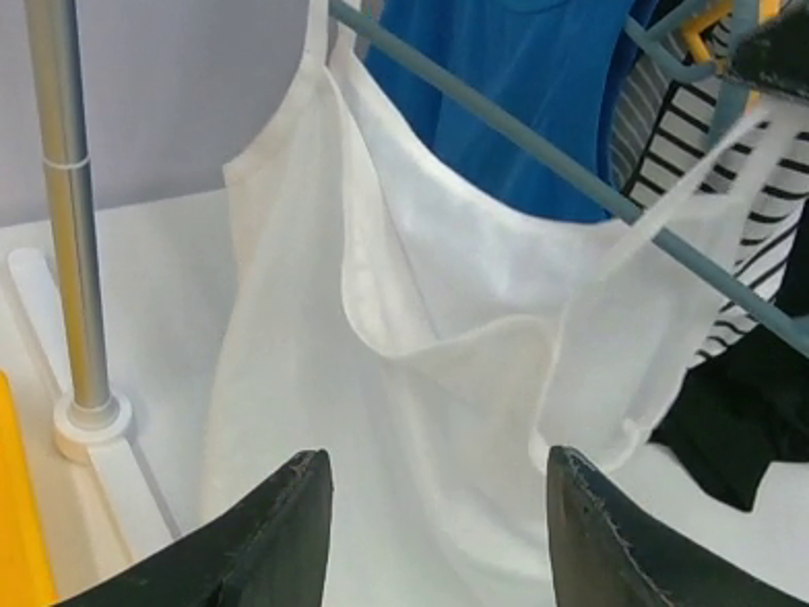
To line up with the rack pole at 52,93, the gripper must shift left.
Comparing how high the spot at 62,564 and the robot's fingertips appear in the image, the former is lower.
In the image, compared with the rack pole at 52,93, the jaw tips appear lower.
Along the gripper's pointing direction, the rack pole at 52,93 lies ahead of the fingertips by 26.4 cm.
